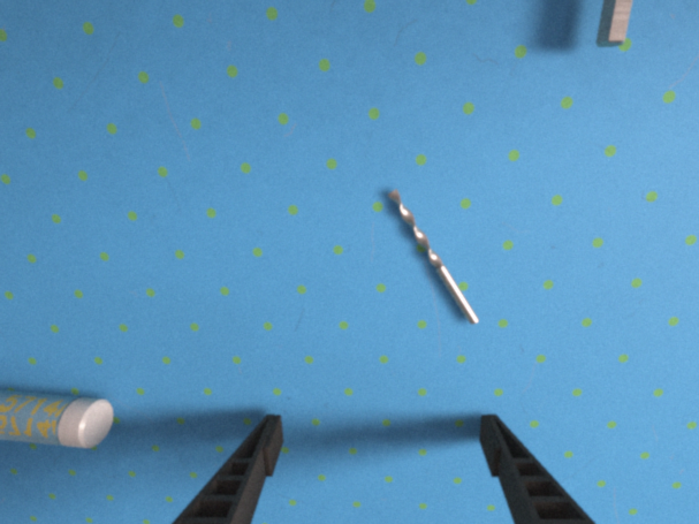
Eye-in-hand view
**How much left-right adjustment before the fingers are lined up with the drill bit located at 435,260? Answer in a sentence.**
To be in line with the drill bit located at 435,260, the fingertips should slide 1.6 cm right.

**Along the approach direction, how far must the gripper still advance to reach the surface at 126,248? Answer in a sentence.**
The fingertips would draw level with the surface at 126,248 after a forward move of 0.6 cm.

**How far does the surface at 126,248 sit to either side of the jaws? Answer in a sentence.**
To be in line with the surface at 126,248, the fingertips should slide 8.4 cm left.

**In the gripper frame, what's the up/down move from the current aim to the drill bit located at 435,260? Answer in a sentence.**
In the wrist view, the vertical jog that puts the tool tip in line with the drill bit located at 435,260 is 6.3 cm up.

